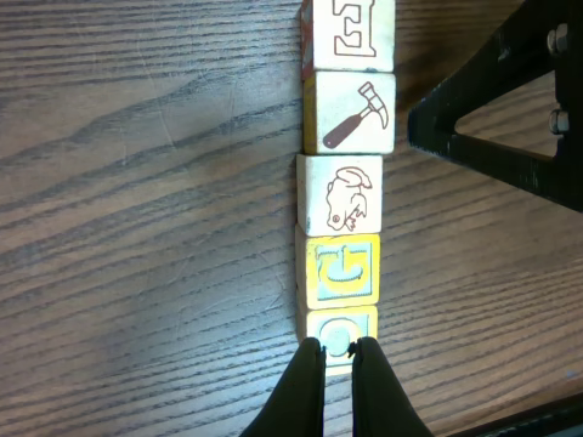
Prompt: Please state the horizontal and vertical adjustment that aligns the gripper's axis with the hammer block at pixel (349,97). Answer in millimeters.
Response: right 6 millimeters, up 49 millimeters

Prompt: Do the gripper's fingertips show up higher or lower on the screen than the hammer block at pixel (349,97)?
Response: lower

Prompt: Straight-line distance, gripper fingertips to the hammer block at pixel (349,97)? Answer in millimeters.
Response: approx 89 millimeters

